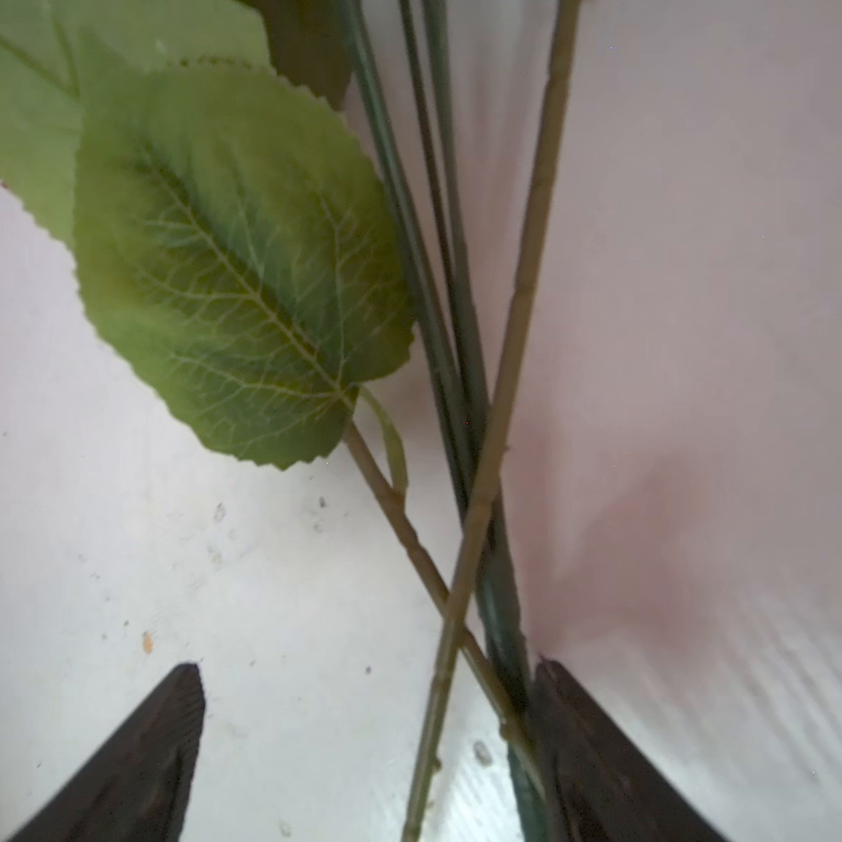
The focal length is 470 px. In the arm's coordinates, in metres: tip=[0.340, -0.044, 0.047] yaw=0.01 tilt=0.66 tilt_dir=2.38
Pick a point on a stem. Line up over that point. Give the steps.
Stem: pixel (446, 676)
Spot straight below the gripper: (428, 615)
Offset right in the image ~ 0.007 m
Offset up in the image ~ -0.011 m
Image right, in the arm's axes = (cos(yaw), sin(yaw)) = (cos(0.01), sin(0.01)) = (1.000, 0.010)
Image up, in the arm's axes = (-sin(yaw), cos(yaw)) = (-0.010, 1.000)
Move = offset right * image right + offset up * image up = 0.007 * (1.000, 0.010) + (-0.011) * (-0.010, 1.000) = (0.007, -0.011) m
Goal = tip + move = (0.340, -0.044) + (0.007, -0.011) = (0.347, -0.055) m
Length of the move = sqrt(0.007**2 + (-0.011)**2) = 0.013 m
Lined up already (within 0.02 m)? 0.013 < 0.02, so yes
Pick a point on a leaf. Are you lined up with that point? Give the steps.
Leaf: pixel (241, 276)
Spot straight below the gripper: (428, 615)
Offset right in the image ~ -0.019 m
Offset up in the image ~ 0.077 m
Image right, in the arm's axes = (cos(yaw), sin(yaw)) = (cos(0.01), sin(0.01)) = (1.000, 0.010)
Image up, in the arm's axes = (-sin(yaw), cos(yaw)) = (-0.010, 1.000)
Move = offset right * image right + offset up * image up = -0.019 * (1.000, 0.010) + 0.077 * (-0.010, 1.000) = (-0.020, 0.077) m
Goal = tip + move = (0.340, -0.044) + (-0.020, 0.077) = (0.320, 0.033) m
Length of the move = sqrt((-0.020)**2 + 0.077**2) = 0.080 m
Lined up (within 0.02 m)? 0.080 >= 0.02, so no
